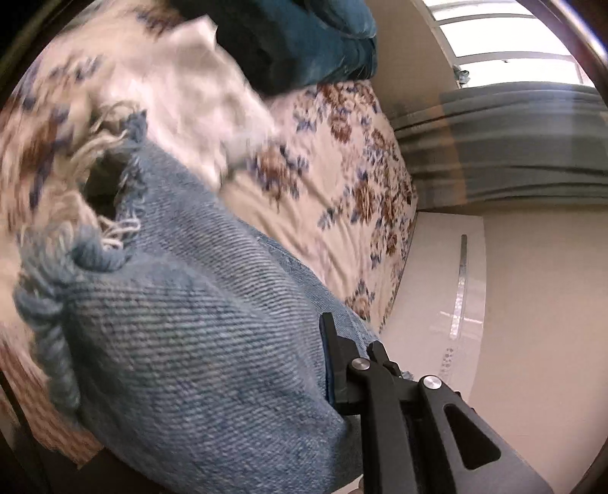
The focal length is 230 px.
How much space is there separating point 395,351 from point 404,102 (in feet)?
4.706

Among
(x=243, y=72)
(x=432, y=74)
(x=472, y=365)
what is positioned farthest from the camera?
(x=432, y=74)

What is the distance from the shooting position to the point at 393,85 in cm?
109.1

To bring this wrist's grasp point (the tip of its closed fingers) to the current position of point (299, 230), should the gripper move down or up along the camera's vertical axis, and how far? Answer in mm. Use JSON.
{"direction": "up", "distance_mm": 99}

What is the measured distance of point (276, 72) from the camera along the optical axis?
1.345 feet

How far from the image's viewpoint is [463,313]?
921 mm

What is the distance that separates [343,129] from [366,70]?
399 mm

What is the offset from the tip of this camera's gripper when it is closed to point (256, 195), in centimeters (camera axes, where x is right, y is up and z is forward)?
(-10.7, 16.8, 36.0)

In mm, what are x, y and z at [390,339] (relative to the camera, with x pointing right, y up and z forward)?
(402, -391, 998)

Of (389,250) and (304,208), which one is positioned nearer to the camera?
(304,208)

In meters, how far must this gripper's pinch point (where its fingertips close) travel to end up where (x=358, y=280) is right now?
0.700

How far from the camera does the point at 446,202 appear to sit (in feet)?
4.371

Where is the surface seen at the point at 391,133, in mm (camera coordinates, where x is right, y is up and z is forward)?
(467, 670, 1078)

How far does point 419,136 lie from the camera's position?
1197 mm

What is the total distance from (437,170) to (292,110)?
3.841 feet

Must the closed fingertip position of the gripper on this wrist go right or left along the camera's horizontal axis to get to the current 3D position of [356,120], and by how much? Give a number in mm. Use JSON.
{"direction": "right", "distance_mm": 204}

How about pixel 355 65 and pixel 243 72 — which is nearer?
pixel 243 72

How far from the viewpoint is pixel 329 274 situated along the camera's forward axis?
0.675 m

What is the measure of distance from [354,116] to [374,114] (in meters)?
0.233

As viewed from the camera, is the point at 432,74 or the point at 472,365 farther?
the point at 432,74

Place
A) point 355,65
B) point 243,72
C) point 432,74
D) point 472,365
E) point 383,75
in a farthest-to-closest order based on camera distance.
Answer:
1. point 383,75
2. point 432,74
3. point 472,365
4. point 355,65
5. point 243,72

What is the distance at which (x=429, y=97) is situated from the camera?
1012mm

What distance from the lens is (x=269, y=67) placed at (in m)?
0.399

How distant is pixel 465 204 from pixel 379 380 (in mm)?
1653

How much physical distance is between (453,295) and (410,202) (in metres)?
0.578

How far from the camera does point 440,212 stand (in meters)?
1.387

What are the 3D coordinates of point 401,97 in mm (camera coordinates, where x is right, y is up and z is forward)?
(601, 999, 1126)
